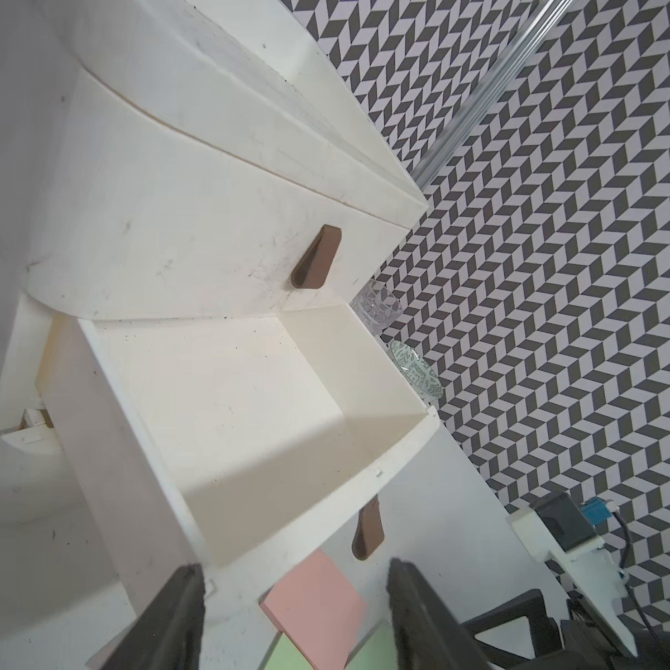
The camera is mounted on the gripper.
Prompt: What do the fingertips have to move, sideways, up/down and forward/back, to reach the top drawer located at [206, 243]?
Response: left by 0.032 metres, then up by 0.057 metres, then forward by 0.102 metres

